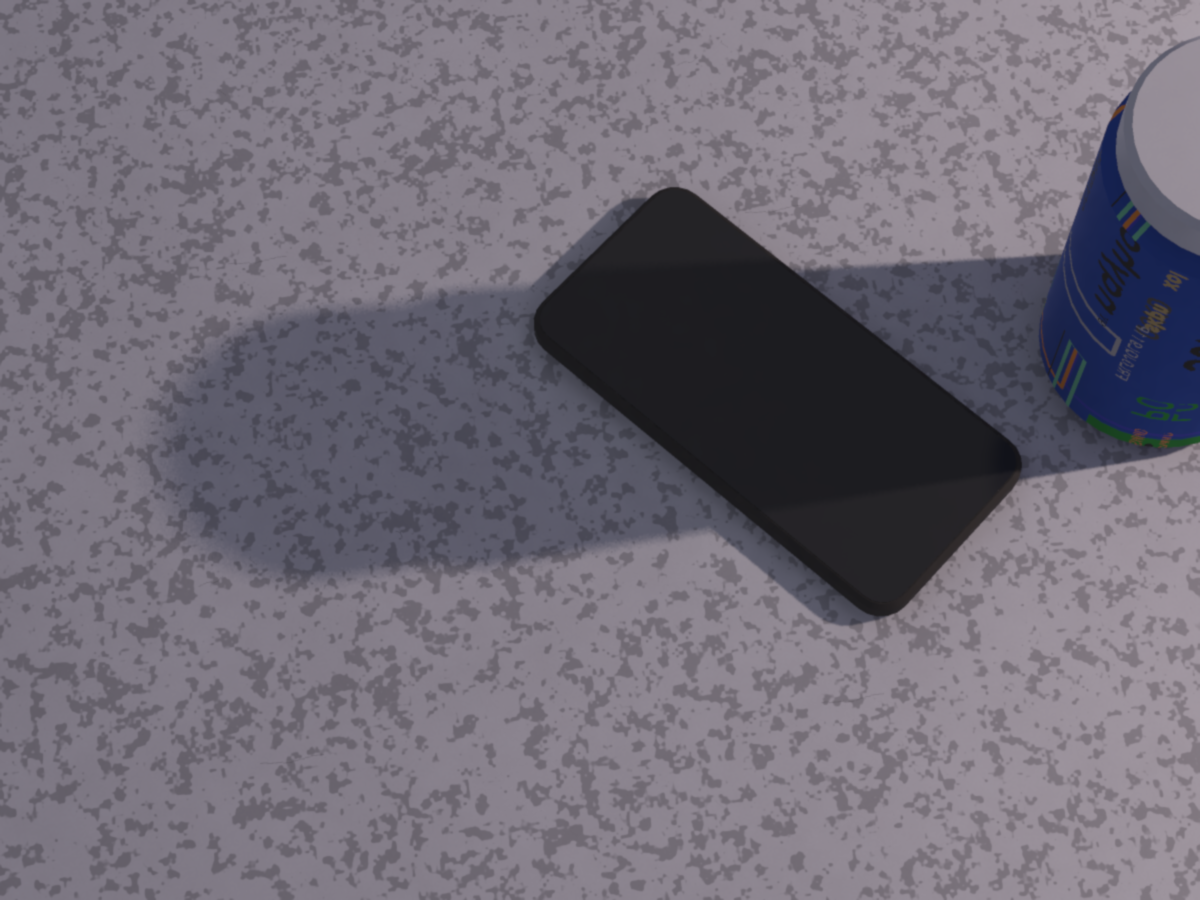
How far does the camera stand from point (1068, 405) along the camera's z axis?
0.79 m

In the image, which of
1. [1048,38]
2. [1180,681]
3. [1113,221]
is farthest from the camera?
[1048,38]

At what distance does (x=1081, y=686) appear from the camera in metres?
0.76

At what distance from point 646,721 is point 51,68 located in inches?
11.61

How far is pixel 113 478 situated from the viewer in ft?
2.58

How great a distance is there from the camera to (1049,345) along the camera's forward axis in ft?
2.58

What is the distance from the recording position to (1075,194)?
82.8cm

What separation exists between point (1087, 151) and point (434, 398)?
22.6cm

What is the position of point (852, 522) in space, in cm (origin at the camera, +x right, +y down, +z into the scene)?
(7.6, 2.2, 77.3)

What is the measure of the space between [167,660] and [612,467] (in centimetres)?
14.6

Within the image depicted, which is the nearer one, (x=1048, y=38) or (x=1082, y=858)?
(x=1082, y=858)

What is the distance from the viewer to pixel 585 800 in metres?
0.75

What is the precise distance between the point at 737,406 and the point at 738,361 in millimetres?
15

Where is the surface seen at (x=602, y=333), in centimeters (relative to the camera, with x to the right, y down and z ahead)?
(0.1, -3.6, 79.8)

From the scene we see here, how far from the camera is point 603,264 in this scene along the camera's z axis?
80.8cm

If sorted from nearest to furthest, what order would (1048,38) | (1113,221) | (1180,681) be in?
(1113,221)
(1180,681)
(1048,38)

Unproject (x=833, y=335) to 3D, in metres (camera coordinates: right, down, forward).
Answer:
(0.072, -0.035, 0.798)

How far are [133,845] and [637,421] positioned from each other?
19.6cm

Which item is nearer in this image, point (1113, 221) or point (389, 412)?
point (1113, 221)

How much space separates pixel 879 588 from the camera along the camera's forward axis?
30.11 inches

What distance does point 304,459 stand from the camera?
79.0 cm

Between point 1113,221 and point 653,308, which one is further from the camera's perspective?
point 653,308

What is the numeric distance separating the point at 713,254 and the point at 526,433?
82 millimetres
